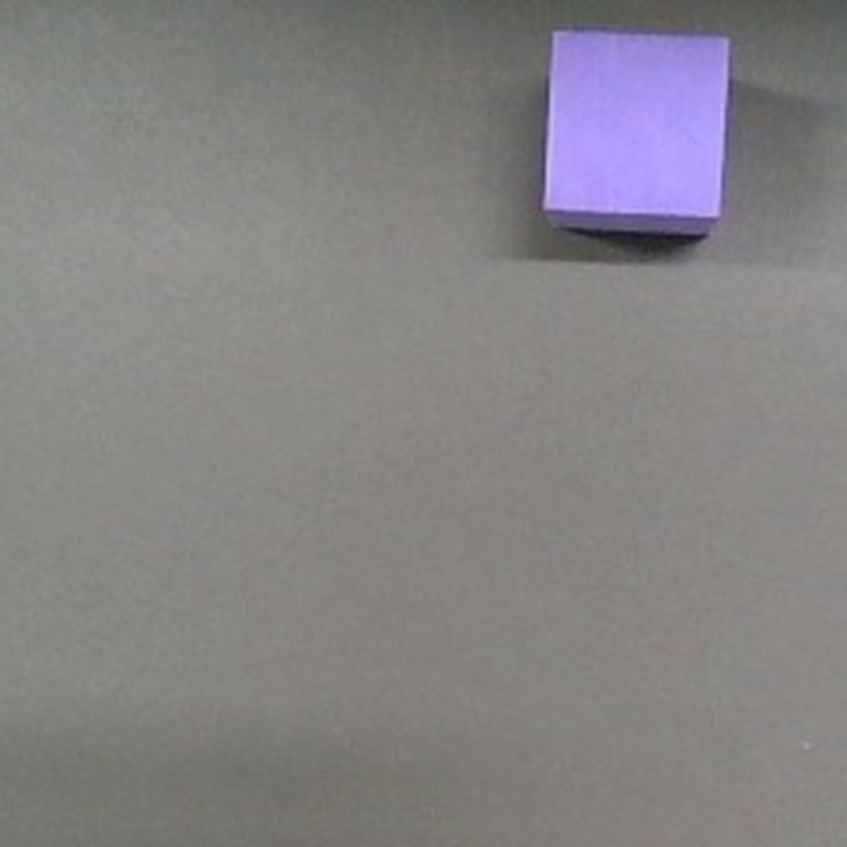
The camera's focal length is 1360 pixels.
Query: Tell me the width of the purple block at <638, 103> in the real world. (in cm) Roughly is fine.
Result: About 6 centimetres
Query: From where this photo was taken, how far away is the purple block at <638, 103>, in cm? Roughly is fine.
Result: About 47 centimetres
